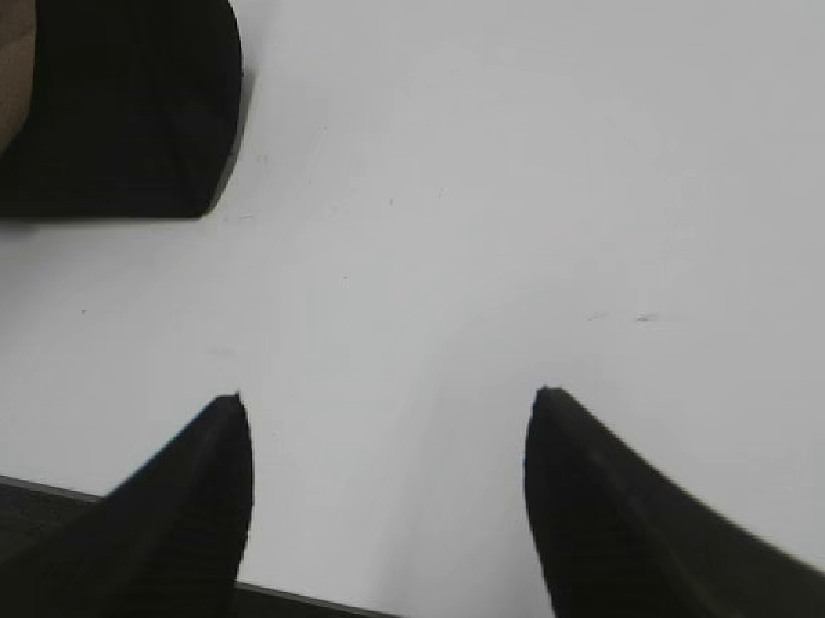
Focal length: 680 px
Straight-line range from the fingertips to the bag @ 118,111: 12.7 in.
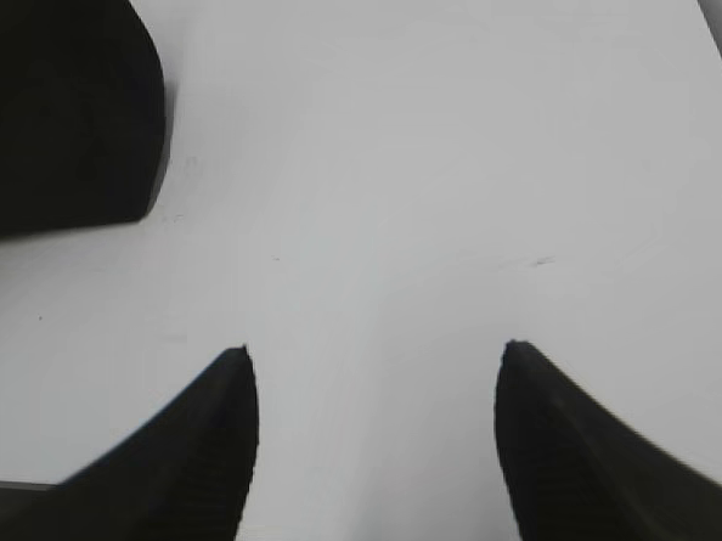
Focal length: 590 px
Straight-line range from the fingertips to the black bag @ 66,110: 12.5 in.
